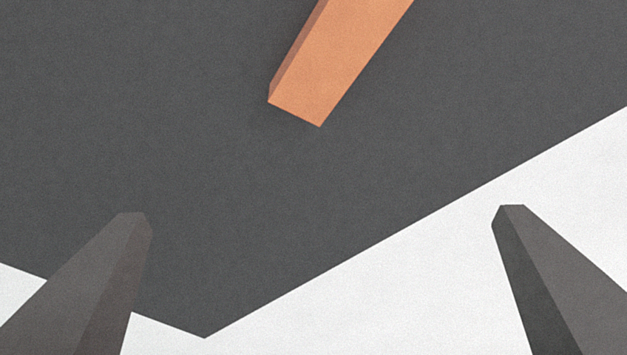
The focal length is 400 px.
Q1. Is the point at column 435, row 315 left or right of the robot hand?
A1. That's right.

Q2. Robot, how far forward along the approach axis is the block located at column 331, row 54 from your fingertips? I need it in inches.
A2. The block located at column 331, row 54: 4.3 inches.

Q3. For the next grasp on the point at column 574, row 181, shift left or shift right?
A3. Going by the photo, right.

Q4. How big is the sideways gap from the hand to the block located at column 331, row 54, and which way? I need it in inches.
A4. Best guess: 0.3 inches right.

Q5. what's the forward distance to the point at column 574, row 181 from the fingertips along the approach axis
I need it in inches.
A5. Estimated 5.0 inches.

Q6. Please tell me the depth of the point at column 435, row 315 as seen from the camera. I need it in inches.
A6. 16.7 inches.

